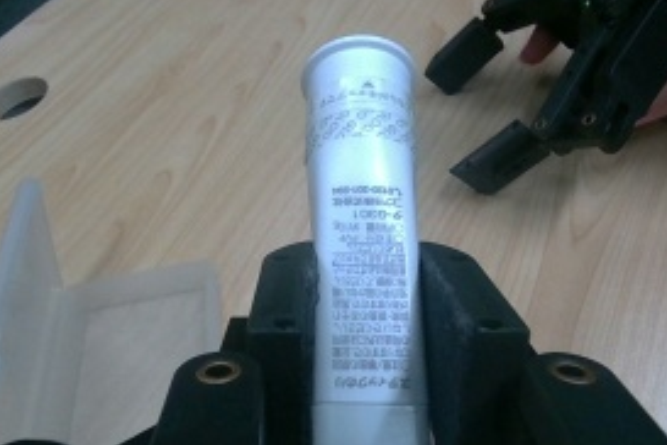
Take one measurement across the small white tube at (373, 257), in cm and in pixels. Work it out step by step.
True span: about 1.8 cm
Edge pixels: (318, 259), (415, 257)
Span in pixels = sqrt((415 - 318)^2 + (259 - 257)^2) = 97 px
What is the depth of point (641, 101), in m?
0.210
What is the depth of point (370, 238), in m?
0.098
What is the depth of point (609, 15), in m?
0.212
